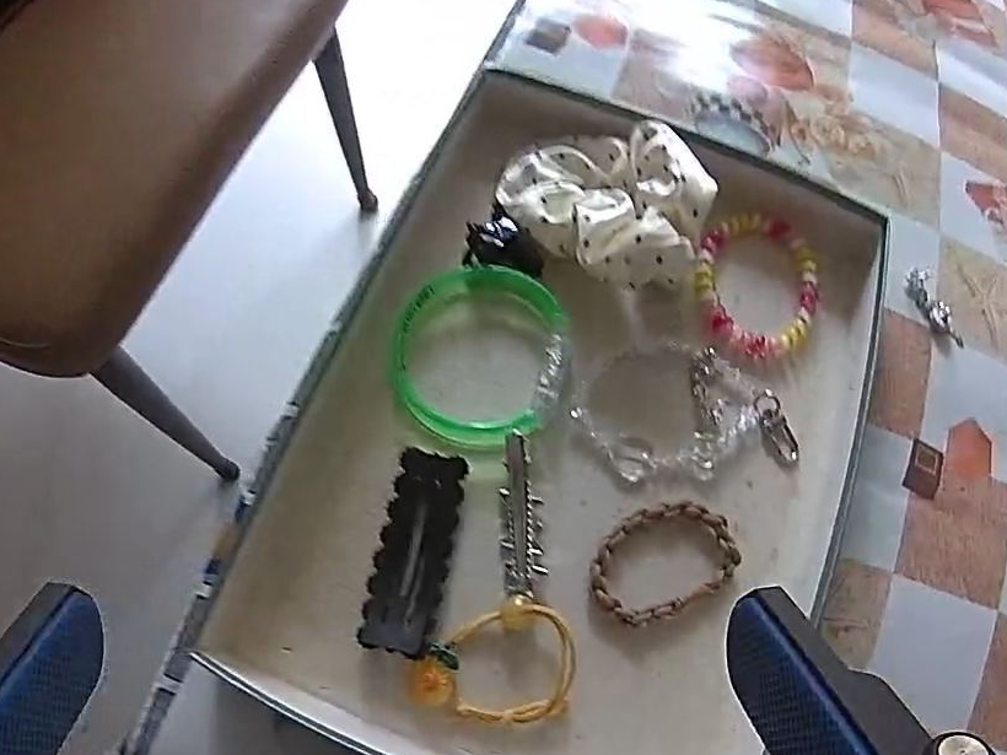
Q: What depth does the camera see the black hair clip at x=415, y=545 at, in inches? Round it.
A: 11
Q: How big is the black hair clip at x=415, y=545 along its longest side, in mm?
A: 79
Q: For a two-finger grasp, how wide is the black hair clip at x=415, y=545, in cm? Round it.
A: 3
